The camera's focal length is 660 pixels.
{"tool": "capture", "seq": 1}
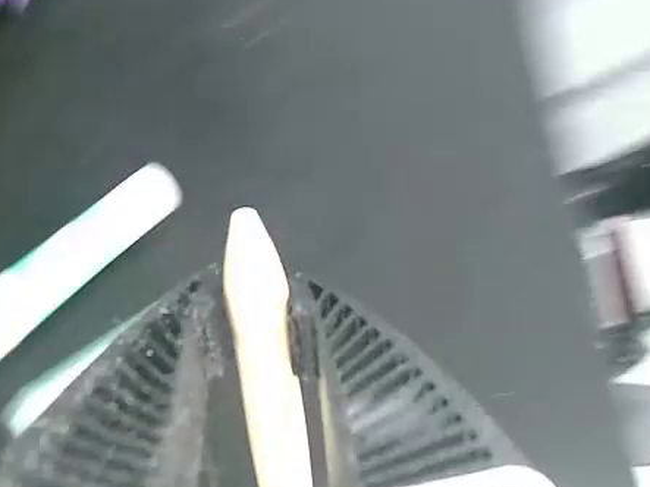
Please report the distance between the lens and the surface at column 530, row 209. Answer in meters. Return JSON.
{"result_m": 0.411}
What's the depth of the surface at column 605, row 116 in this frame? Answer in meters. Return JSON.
{"result_m": 0.553}
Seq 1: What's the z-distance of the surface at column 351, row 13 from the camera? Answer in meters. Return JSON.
{"result_m": 0.333}
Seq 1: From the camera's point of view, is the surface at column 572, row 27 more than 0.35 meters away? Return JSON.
{"result": true}
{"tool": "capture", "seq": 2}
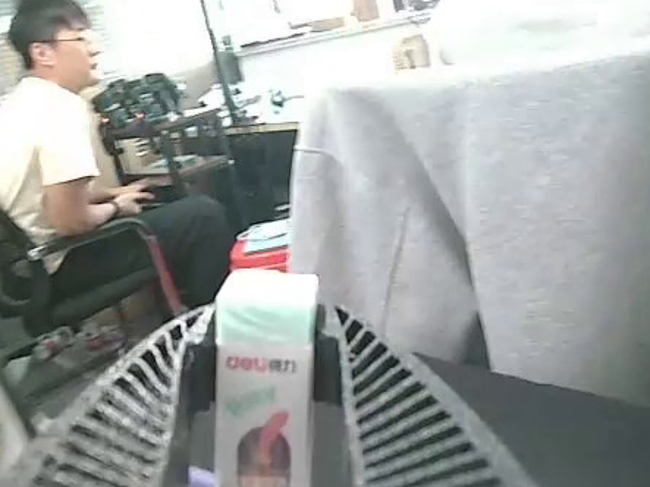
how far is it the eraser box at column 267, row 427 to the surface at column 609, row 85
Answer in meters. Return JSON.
{"result_m": 0.456}
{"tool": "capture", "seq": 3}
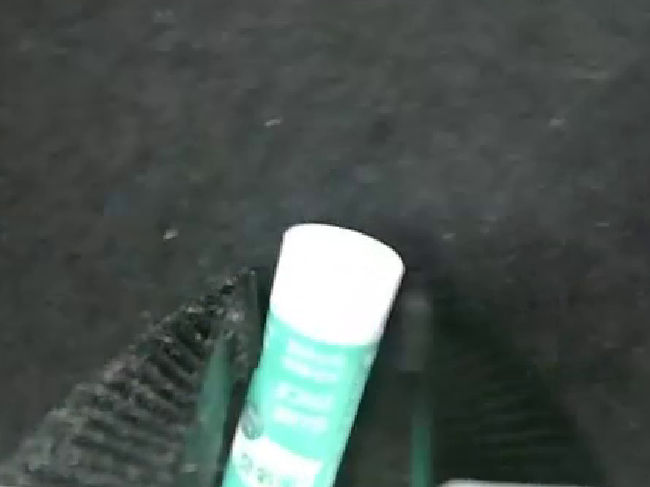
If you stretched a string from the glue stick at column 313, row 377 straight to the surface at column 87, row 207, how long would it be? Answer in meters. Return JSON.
{"result_m": 0.052}
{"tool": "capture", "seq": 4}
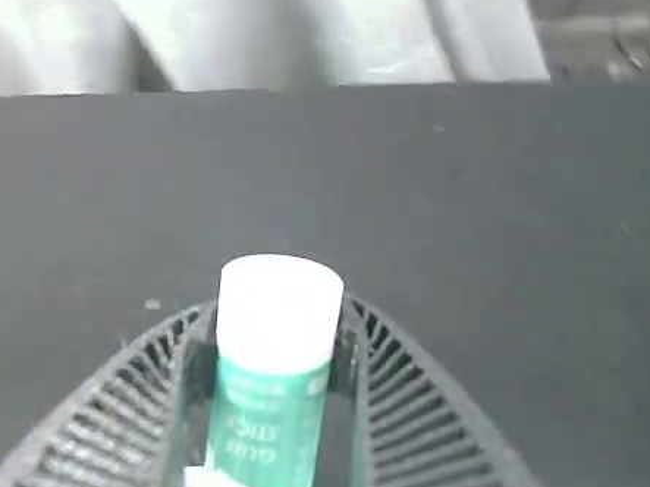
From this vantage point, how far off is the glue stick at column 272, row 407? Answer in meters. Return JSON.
{"result_m": 0.120}
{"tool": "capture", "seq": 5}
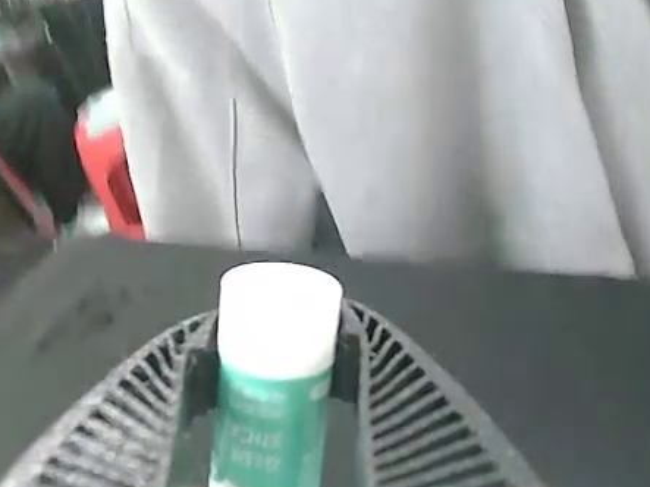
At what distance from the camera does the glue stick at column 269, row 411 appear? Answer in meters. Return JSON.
{"result_m": 0.120}
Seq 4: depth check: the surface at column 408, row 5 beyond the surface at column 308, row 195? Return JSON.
{"result": true}
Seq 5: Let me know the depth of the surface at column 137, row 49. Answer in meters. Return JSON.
{"result_m": 0.601}
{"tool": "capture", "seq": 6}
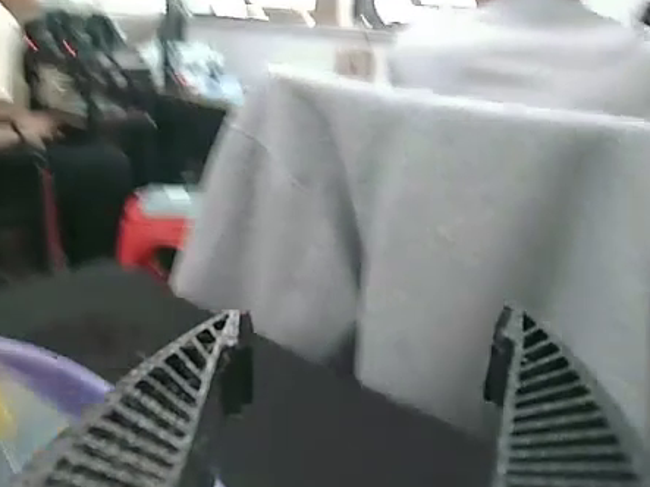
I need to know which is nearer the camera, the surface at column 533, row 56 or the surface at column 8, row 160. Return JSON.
{"result": "surface at column 533, row 56"}
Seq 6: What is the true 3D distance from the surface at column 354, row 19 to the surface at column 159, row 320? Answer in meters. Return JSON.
{"result_m": 1.705}
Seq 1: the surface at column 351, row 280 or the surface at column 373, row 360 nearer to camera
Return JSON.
{"result": "surface at column 373, row 360"}
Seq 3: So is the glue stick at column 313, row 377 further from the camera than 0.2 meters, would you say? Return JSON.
{"result": false}
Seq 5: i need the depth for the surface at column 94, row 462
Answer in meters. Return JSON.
{"result_m": 0.090}
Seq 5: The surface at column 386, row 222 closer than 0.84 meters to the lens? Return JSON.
{"result": true}
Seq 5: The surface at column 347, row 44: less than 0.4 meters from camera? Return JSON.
{"result": false}
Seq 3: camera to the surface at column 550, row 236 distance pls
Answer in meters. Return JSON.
{"result_m": 0.121}
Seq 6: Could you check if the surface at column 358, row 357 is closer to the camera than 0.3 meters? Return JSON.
{"result": false}
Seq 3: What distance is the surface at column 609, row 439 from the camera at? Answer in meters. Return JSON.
{"result_m": 0.134}
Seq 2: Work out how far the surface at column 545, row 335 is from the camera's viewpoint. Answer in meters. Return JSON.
{"result_m": 0.571}
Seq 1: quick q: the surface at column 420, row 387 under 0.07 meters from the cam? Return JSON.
{"result": false}
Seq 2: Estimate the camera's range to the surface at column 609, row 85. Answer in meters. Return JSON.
{"result_m": 0.496}
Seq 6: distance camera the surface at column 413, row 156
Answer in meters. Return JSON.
{"result_m": 0.571}
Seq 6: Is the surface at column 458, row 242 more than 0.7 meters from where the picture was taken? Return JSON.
{"result": false}
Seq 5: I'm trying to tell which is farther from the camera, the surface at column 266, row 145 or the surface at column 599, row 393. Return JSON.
{"result": "surface at column 266, row 145"}
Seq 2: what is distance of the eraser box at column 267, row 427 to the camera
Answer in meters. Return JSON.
{"result_m": 0.127}
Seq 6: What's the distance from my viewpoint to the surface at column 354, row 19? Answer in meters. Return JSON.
{"result_m": 2.116}
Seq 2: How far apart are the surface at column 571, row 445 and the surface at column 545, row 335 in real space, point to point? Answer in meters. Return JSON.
{"result_m": 0.148}
